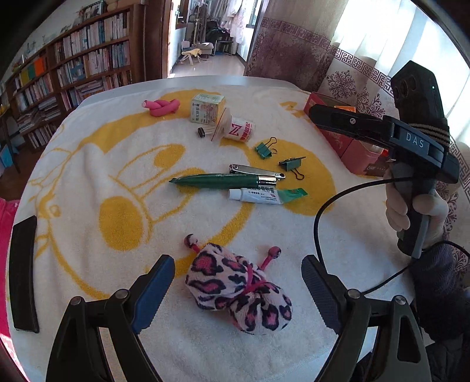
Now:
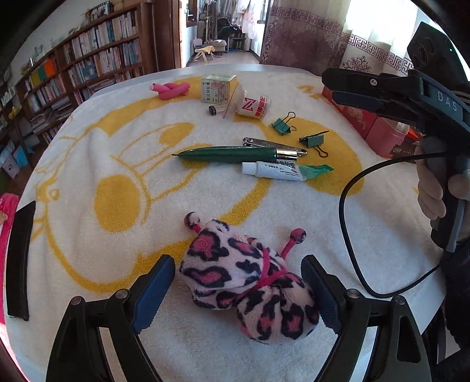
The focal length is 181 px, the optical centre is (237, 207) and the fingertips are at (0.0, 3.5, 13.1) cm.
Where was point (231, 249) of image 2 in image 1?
[225, 267]
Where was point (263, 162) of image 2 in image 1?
[247, 189]
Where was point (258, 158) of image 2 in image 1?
[243, 184]
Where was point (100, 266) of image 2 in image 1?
[111, 281]
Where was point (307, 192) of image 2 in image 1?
[284, 214]
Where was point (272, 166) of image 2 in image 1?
[254, 192]
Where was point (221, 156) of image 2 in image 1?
[212, 183]
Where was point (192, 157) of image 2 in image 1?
[186, 183]
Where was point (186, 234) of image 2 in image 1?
[186, 252]
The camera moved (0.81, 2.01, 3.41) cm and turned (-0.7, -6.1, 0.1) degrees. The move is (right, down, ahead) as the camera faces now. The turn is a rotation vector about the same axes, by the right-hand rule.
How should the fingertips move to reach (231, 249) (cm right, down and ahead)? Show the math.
Same point in image 1: (225, 267)
Lens distortion: too large to triangulate
Depth ≈ 9.6 cm
Right of the camera = (x - centre x) * depth / focal length = (231 - 237) * 9.6 / 181 = -0.3 cm
Down from the camera = (y - centre y) * depth / focal length = (249 - 207) * 9.6 / 181 = 2.2 cm
Offset = (right, down, depth) - fingertips = (-0.3, 2.2, 9.6) - (0.0, 3.5, 13.1) = (-0.3, -1.3, -3.5) cm
If I closed now, would that point be between the fingertips? no
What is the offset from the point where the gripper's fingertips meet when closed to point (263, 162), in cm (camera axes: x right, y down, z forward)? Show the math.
Same point in image 1: (247, 189)
Lens distortion: small
Without the rotation = (247, 189) rotated by (0.7, 6.1, -0.1) degrees = (267, 187)
Parallax in y = 187 - 162 = 25 px
Pixels from centre = 187 - 207 = -20 px
Depth = (focal length * move down - pixels from centre * move ahead) / parallax = (181 * 2.01 - (-20) * 3.41) / 25 = (363.81 - (-68.2)) / 25 = 432.01 / 25 = 17.3 cm
Right of the camera = (x - centre x) * depth / focal length = (263 - 237) * 17.3 / 181 = 2.5 cm
Down from the camera = (y - centre y) * depth / focal length = (162 - 207) * 17.3 / 181 = -4.3 cm
Offset = (right, down, depth) - fingertips = (2.5, -4.3, 17.3) - (0.0, 3.5, 13.1) = (2.5, -7.8, 4.2) cm
If I closed now, would that point be between the fingertips? no
